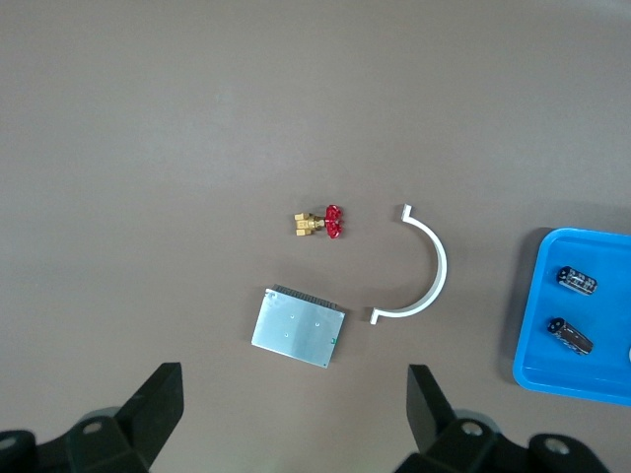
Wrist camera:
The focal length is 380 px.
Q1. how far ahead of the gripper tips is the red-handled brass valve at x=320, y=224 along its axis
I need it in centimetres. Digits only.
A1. 43.6

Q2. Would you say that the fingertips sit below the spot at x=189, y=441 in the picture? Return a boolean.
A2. False

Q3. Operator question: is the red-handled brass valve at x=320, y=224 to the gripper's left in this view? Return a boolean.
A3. False

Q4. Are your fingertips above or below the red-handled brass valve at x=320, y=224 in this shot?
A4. Below

